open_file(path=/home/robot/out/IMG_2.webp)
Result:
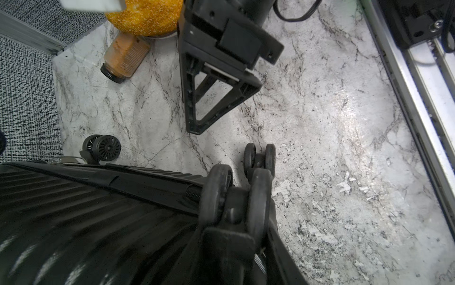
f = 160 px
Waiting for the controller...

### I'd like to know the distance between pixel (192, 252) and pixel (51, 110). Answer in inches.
Best guess: 22.4 inches.

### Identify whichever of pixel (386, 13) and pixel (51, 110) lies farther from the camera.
pixel (51, 110)

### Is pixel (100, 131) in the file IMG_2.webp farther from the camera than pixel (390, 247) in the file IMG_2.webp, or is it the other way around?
Pixel (100, 131) in the file IMG_2.webp is further.

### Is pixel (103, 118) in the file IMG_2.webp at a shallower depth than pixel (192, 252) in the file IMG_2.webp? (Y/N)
N

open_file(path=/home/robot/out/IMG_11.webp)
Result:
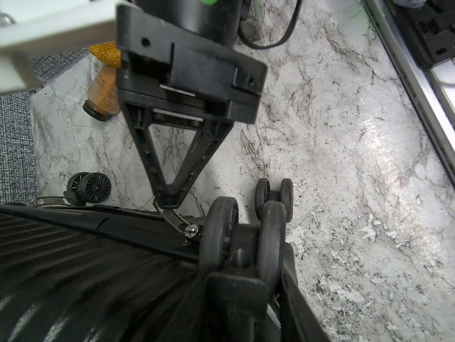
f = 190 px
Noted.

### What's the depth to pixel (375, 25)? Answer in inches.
Close to 9.4 inches.

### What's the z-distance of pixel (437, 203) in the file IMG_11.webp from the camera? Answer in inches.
About 7.8 inches.

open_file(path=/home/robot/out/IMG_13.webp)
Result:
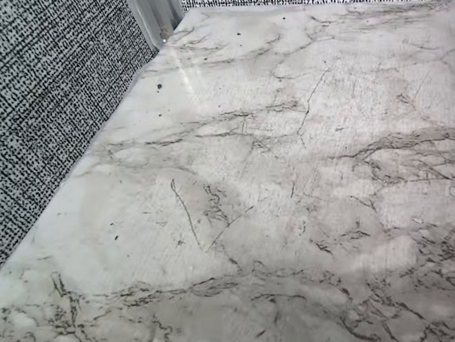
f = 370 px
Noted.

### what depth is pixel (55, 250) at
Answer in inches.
Its depth is about 10.9 inches.

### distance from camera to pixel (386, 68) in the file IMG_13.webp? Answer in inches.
Roughly 11.4 inches.

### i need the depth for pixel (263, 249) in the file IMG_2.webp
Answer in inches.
Estimated at 2.9 inches.

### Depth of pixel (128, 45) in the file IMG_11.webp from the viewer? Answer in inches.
Its depth is about 3.4 inches.

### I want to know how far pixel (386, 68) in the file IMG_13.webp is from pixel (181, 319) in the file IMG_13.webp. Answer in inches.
I'd say 9.2 inches.

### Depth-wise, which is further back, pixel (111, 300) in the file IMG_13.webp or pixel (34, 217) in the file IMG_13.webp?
Pixel (34, 217) in the file IMG_13.webp, I'd say.

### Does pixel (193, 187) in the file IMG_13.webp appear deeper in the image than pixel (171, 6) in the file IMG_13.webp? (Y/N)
N

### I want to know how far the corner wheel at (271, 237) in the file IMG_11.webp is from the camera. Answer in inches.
It's roughly 3.4 inches from the lens.

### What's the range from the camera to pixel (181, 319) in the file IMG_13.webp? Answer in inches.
Around 8.2 inches.

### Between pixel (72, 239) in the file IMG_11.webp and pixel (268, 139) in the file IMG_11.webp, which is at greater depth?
Pixel (268, 139) in the file IMG_11.webp, by depth.

